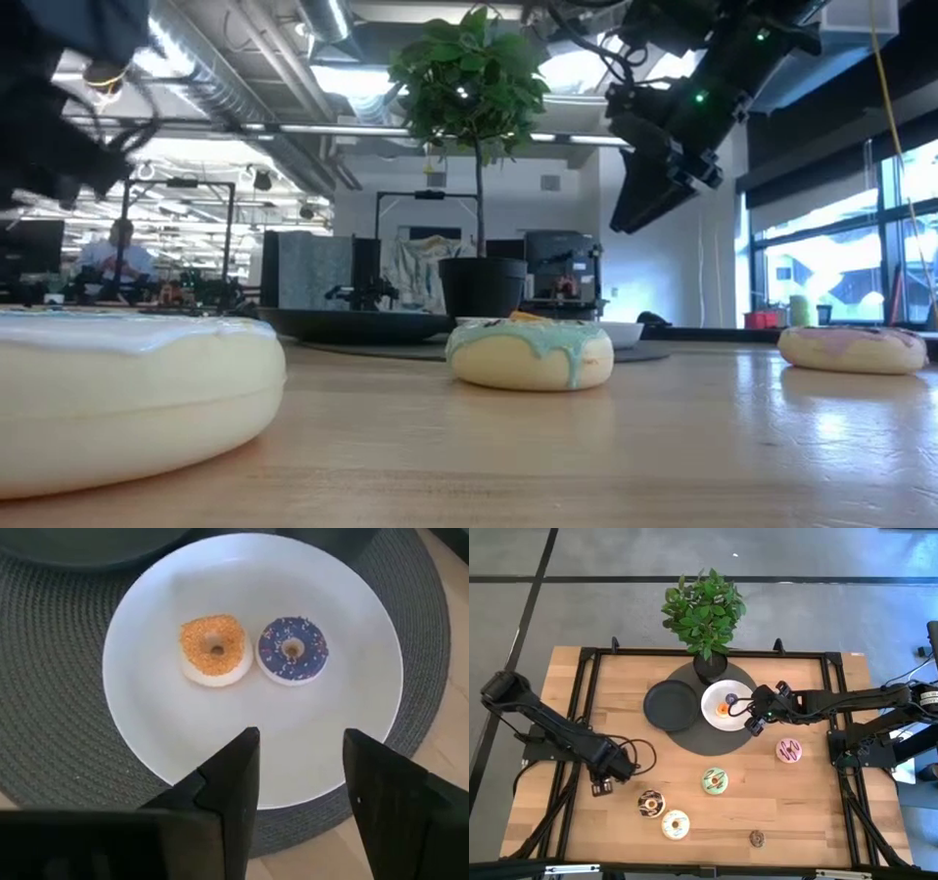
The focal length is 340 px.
how far left or right do the fingers have to go to be in line with the orange donut at (217, 650)
A: 0.05 m to the right
B: 0.05 m to the left
-> B
Please estimate how far the purple donut at (293, 650) lies ahead of the gripper tips along its pointing axis.
A: 0.07 m
B: 0.13 m
-> B
What distance along the pointing axis separates the jaws from the orange donut at (217, 650)?
A: 0.08 m
B: 0.12 m
-> B
